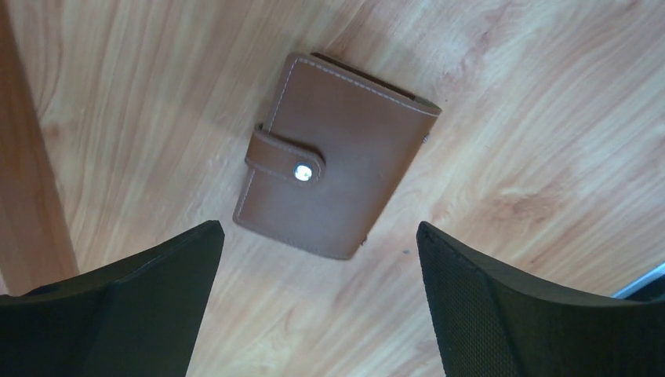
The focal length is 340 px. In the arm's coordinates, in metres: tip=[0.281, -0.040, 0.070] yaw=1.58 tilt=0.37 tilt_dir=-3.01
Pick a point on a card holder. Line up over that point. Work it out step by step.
Card holder: pixel (336, 143)
Spot straight below the gripper: (321, 191)
Error right in the picture ≈ 0.007 m
Error up in the picture ≈ 0.028 m
Picture right, in the arm's axes = (cos(yaw), sin(yaw)) = (cos(1.58), sin(1.58)) = (-0.009, 1.000)
Picture up, in the arm's axes = (-sin(yaw), cos(yaw)) = (-1.000, -0.009)
Move = error right × picture right + error up × picture up = 0.007 × (-0.009, 1.000) + 0.028 × (-1.000, -0.009) = (-0.028, 0.007) m
Target = tip + move = (0.281, -0.040) + (-0.028, 0.007) = (0.253, -0.033) m
Distance to move = √((-0.028)² + 0.007²) = 0.029 m
Lined up to begin with (within 0.02 m)? 0.029 ≥ 0.02, so no
